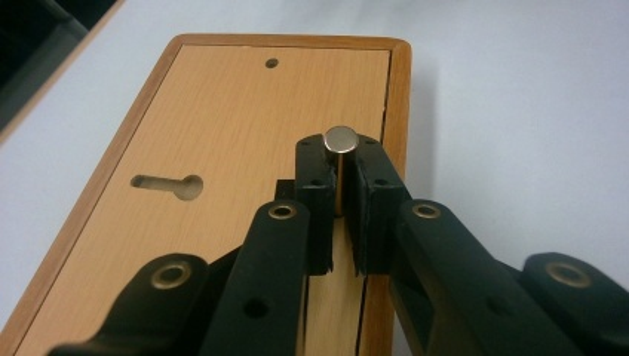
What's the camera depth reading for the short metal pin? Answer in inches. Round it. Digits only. 4
